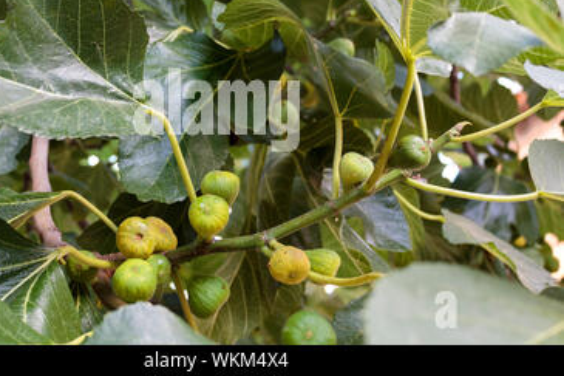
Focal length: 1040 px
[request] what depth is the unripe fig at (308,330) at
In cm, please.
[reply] About 59.7 centimetres from the camera.
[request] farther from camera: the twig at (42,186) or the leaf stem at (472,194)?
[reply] I'd go with the twig.
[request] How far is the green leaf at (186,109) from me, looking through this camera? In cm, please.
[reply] 76.7 centimetres, roughly.
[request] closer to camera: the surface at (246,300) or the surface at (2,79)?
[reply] The closer one is the surface at (2,79).
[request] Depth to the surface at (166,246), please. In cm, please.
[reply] 67.8 centimetres from the camera.
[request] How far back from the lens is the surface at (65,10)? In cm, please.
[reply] It's 67.6 centimetres away.
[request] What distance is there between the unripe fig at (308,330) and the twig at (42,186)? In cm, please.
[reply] I get 27.2 centimetres.
